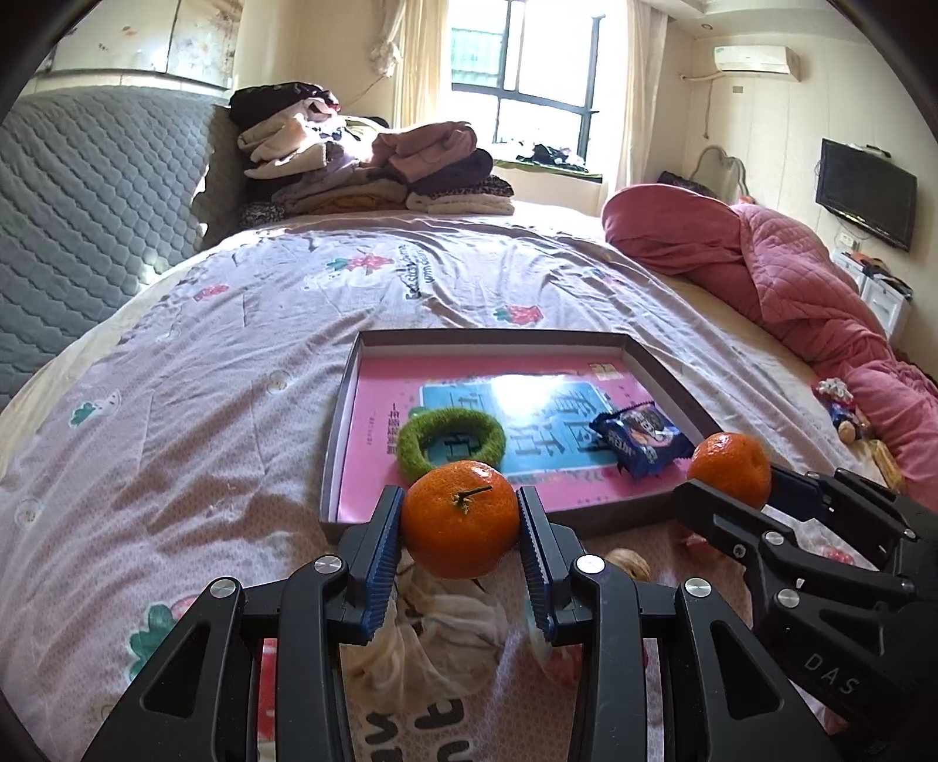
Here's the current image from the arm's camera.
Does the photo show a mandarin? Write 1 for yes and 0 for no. 1
